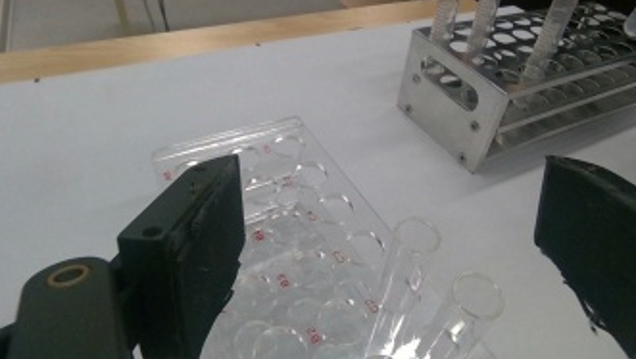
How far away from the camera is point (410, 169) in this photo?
12.36 inches

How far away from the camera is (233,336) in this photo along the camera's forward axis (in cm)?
14.3

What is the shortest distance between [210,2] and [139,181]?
222.0cm

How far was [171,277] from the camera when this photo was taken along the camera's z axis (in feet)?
0.223

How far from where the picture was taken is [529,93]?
0.273 meters

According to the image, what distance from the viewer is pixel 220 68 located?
405 millimetres

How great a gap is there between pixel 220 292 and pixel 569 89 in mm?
330

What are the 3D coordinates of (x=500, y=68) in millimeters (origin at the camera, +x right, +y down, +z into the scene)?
(131, -80, 288)

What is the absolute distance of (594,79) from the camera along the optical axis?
32.1 centimetres

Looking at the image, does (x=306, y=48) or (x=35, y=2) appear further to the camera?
(x=35, y=2)

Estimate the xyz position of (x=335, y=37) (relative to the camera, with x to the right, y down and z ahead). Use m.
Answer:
(0.021, -0.162, 0.472)

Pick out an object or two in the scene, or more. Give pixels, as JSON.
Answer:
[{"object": "clear well plate", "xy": [271, 162]}]

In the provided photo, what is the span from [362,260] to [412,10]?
0.524 meters

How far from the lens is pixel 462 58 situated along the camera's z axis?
0.295m

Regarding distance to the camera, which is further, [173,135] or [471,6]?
[471,6]

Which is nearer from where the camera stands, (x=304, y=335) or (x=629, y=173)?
(x=304, y=335)

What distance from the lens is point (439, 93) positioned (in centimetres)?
32.0

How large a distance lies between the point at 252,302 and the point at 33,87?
1.055 ft
